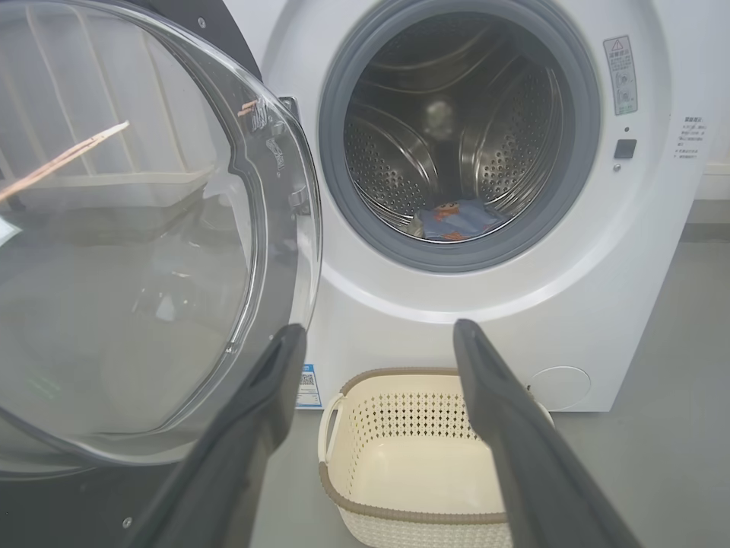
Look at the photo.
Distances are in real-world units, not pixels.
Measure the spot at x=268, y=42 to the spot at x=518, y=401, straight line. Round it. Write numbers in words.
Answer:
Forty-three centimetres.
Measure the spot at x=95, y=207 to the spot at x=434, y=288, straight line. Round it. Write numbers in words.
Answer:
Forty-one centimetres.
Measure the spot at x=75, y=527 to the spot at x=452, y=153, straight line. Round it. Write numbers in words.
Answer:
Seventy-five centimetres.
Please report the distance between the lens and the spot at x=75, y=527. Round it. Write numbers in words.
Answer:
Twenty-three centimetres.
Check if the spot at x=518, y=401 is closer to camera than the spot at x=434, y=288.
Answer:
Yes.
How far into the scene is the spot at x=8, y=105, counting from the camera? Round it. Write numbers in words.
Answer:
Seventeen centimetres.
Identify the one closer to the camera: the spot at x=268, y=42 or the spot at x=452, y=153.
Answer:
The spot at x=268, y=42.
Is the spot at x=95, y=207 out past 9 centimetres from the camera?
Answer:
Yes.
